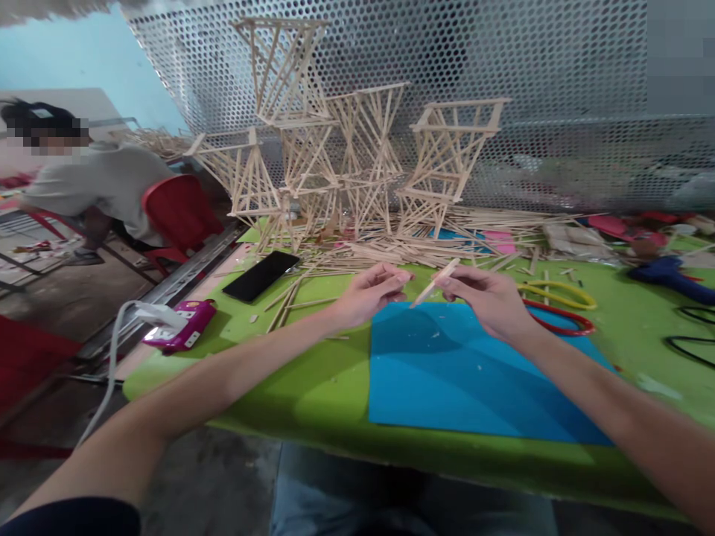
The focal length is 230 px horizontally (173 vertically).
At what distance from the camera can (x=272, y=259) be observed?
604 mm

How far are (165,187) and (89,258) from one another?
34.54 inches

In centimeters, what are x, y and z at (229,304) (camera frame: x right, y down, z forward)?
(-23.4, 8.8, 41.5)

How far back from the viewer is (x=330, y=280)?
1.513 ft

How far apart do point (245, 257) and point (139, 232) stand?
3.440ft

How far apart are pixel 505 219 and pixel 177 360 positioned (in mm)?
764

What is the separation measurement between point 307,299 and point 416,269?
0.225 m

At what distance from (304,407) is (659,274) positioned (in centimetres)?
65.2

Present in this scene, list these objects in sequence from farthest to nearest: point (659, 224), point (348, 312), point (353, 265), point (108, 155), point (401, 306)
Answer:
point (108, 155), point (659, 224), point (353, 265), point (401, 306), point (348, 312)

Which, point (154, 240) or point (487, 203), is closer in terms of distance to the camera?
point (487, 203)

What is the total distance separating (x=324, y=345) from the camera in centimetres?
34.5

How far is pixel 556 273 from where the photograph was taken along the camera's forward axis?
0.460 m

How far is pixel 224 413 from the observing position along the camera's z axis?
274 mm

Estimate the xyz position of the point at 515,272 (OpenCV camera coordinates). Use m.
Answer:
(0.299, 0.013, 0.462)

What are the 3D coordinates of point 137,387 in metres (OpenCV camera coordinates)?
(-0.298, 0.215, 0.301)

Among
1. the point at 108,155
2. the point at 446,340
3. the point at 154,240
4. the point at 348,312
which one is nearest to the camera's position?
the point at 348,312

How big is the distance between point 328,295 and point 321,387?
189mm

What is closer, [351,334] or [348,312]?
[348,312]

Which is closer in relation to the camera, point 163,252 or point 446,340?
point 446,340

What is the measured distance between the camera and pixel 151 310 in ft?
0.988

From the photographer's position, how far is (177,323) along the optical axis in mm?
331

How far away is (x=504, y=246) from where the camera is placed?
0.530 meters

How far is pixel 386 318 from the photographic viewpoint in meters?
0.376
